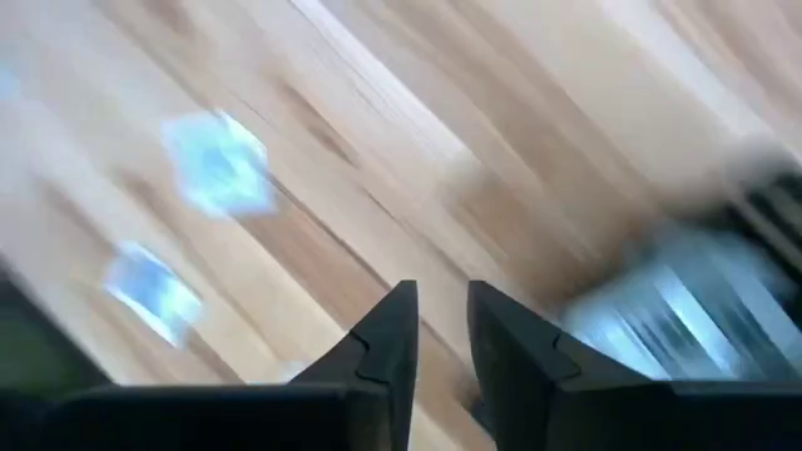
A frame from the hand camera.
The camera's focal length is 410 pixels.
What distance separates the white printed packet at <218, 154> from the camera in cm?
about 25.0cm
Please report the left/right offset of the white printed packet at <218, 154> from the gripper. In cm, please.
left: 12.7cm
